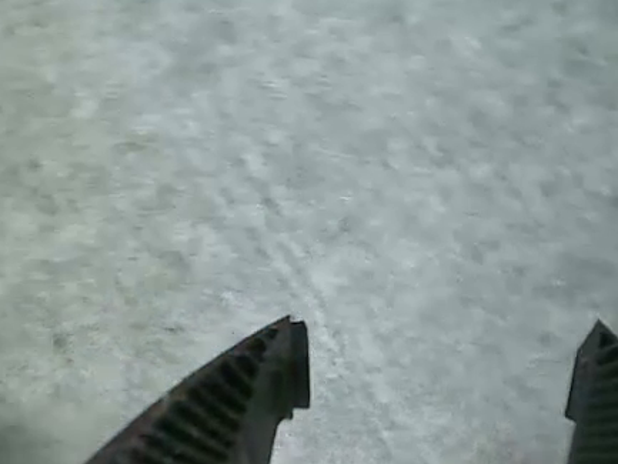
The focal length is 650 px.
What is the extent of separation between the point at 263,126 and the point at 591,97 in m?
0.110

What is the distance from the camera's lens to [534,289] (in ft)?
0.756

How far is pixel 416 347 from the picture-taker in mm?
245

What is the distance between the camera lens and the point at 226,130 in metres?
0.231

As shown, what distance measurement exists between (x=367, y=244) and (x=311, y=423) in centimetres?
8.0

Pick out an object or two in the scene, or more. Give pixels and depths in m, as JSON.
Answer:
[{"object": "fuzzy bench", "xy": [318, 114], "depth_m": 0.225}]

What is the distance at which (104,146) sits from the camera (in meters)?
0.240

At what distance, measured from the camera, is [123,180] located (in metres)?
0.242

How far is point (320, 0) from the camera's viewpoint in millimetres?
214

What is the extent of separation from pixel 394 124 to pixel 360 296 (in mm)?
65

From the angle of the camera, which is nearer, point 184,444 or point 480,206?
point 184,444

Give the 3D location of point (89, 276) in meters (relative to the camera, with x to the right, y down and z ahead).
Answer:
(-0.085, 0.017, 0.256)

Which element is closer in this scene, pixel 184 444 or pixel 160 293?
pixel 184 444

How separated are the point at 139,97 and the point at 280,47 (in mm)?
54

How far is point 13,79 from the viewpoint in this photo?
0.779 feet

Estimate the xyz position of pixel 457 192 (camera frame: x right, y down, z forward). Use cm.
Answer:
(5.2, -1.4, 22.5)

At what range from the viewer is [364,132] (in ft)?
0.734
